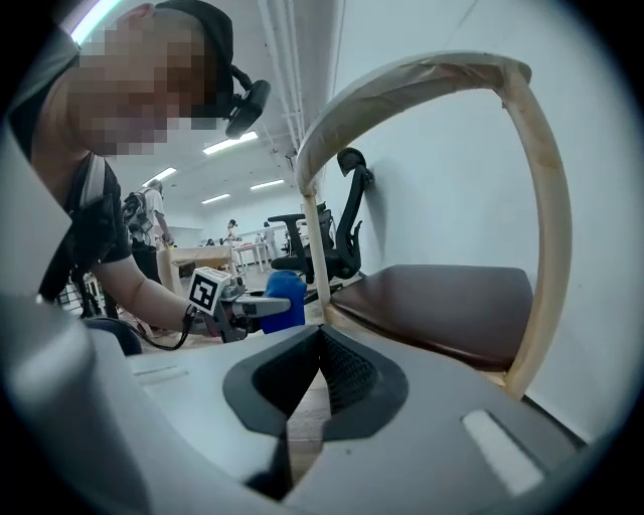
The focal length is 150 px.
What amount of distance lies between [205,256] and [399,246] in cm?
206.8

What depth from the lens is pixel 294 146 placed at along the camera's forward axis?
3.123 metres

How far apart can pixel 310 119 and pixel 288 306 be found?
3873 millimetres

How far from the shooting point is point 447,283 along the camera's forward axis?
0.267m

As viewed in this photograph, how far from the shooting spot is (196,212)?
4.493 metres

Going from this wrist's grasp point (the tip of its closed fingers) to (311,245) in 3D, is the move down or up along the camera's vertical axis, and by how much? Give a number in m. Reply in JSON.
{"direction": "up", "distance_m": 0.067}

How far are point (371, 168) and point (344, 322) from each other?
106.4 cm

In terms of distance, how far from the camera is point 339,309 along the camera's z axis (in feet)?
0.978

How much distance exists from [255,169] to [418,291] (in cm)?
529.4

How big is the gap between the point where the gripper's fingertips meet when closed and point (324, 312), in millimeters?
245

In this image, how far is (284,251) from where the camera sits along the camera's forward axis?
189.79 inches

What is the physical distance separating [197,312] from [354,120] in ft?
1.230

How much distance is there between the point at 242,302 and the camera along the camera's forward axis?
0.243 m

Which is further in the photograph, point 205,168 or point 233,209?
point 233,209

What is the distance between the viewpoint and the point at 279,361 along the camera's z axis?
0.066 m

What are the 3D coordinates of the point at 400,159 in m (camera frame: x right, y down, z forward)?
(0.383, -0.458, 0.633)

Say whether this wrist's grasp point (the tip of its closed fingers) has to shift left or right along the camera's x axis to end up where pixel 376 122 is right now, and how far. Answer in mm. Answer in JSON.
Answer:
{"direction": "right", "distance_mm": 51}

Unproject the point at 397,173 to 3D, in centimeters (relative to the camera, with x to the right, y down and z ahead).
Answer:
(39.0, -41.2, 69.6)

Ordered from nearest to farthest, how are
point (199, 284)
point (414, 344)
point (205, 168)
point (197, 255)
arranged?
1. point (414, 344)
2. point (199, 284)
3. point (197, 255)
4. point (205, 168)

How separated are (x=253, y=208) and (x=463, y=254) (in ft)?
17.530

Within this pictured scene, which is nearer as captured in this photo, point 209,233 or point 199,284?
point 199,284

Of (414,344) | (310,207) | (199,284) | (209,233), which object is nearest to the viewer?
(414,344)

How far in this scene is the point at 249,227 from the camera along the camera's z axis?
4.744 m

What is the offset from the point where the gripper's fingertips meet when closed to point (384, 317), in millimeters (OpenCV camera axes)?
(101, 46, 106)

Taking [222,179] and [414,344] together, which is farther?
[222,179]

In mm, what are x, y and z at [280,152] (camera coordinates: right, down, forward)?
(-1126, -2626, 3493)

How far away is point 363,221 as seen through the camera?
1399 millimetres
